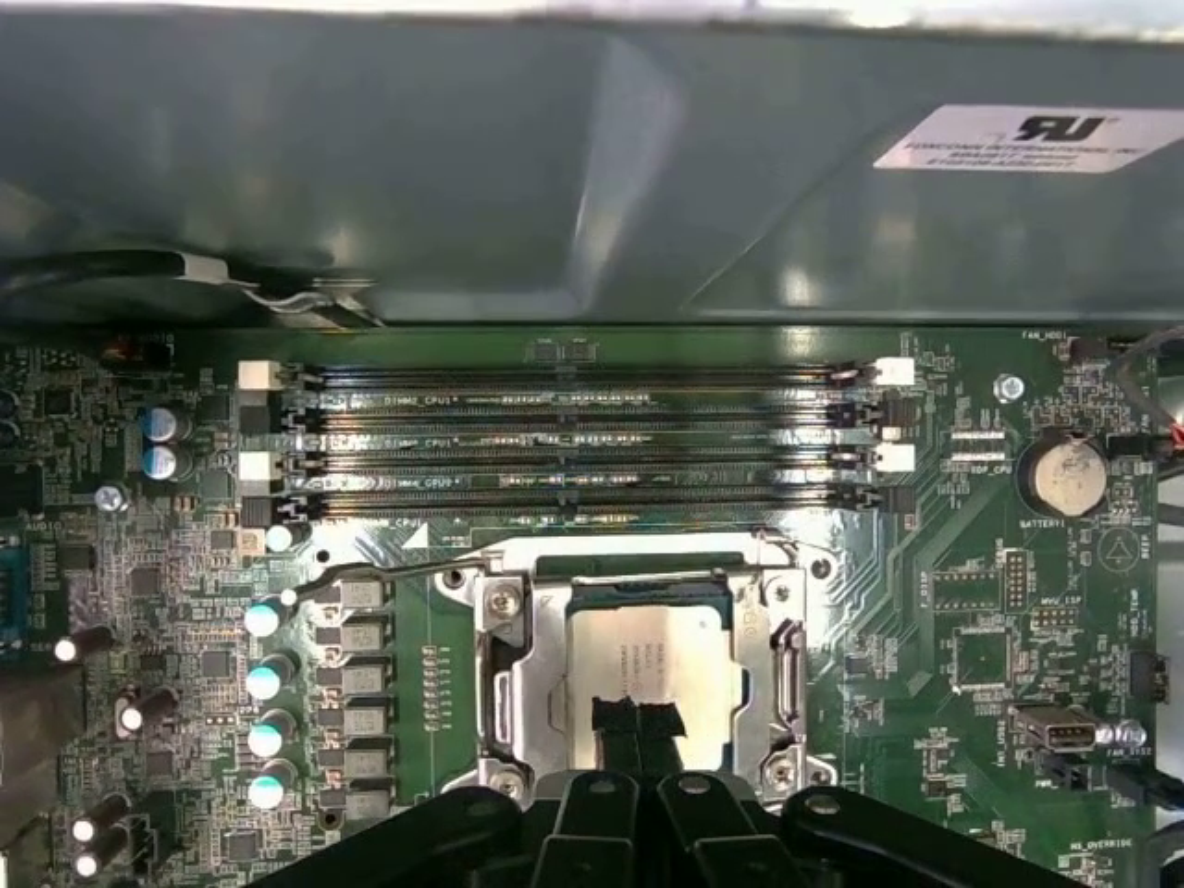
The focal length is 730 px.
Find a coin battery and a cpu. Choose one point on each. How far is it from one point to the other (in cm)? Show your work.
Coin battery: at (1068, 476), depth ≈ 19.2 cm
Cpu: at (648, 652), depth ≈ 18.2 cm
Offset across the image ≈ 12.0 cm
Depth offset = 19.2 - 18.2 = 1.0 cm
Total distance = sqrt(offset across the image^2 + depth offset^2) = sqrt(12.0^2 + 1.0^2) = 12.0 cm
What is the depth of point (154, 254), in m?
0.129
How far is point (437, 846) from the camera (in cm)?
9.6
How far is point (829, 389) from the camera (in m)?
0.189
